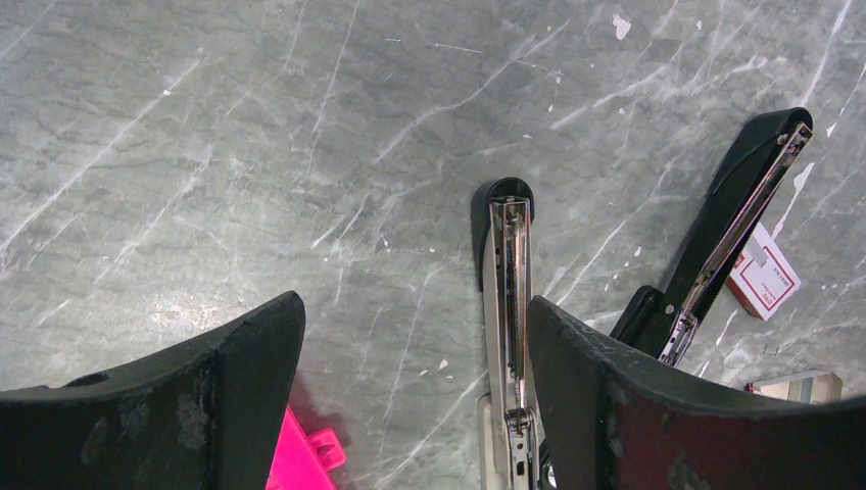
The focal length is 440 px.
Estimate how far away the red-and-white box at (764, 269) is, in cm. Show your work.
Actual size ≈ 4.2 cm
Edges: (733, 294), (782, 256)
Apparent size = √((782 − 733)² + (294 − 256)²) = 62 px
Depth = focal length × actual size ÷ apparent size = 440 × 4.2 ÷ 62 = 29.8 cm
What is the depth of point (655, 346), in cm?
27.2
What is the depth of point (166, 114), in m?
0.206
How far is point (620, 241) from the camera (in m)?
0.279
